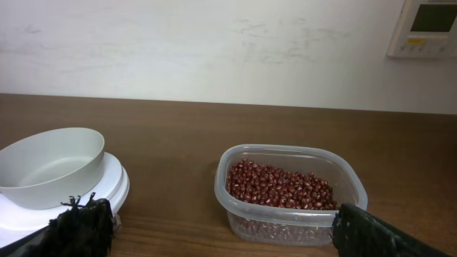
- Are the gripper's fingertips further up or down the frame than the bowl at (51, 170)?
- Down
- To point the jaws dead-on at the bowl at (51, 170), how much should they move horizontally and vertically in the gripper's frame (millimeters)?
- Left 239 millimeters / down 111 millimeters
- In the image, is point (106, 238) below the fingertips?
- Yes
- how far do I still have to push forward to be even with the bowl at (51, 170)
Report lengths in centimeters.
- Approx. 18.6 centimeters
